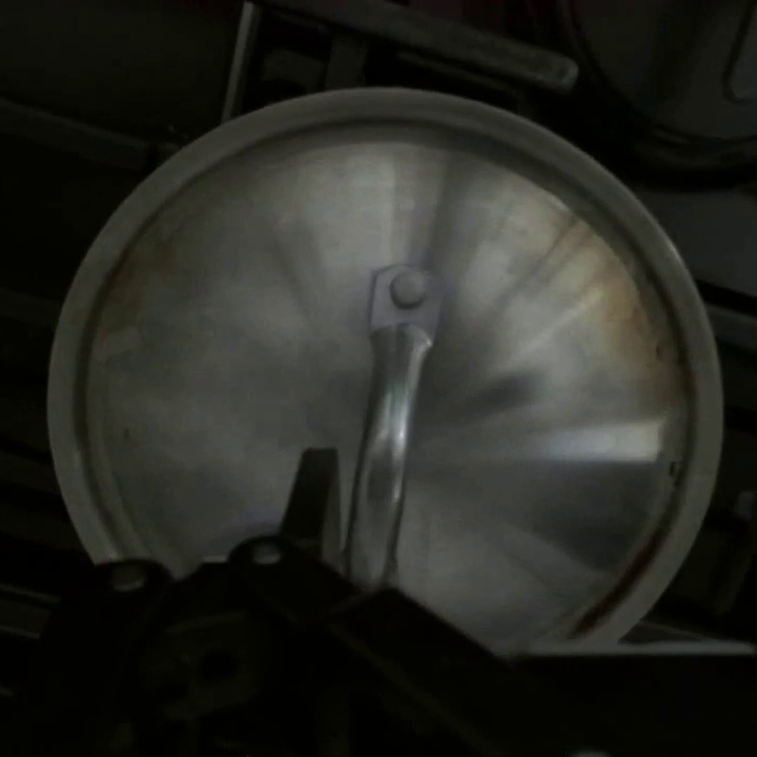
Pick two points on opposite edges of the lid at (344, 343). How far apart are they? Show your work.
Actual span ≈ 18.4 cm
Opposite edges: (72, 284), (720, 425)
Span in the image = √((720 - 72)² + (425 - 284)²) = 663 px
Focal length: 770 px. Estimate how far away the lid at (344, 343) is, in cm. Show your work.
Distance = focal length · actual span / span in the image = 770 · 18.4 / 663 = 21.4 cm
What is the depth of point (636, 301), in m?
0.213
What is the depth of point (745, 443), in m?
0.263
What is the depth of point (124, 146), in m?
0.214
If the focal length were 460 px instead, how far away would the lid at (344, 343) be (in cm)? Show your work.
Distance = focal length · actual span / span in the image = 460 · 18.4 / 663 = 12.8 cm
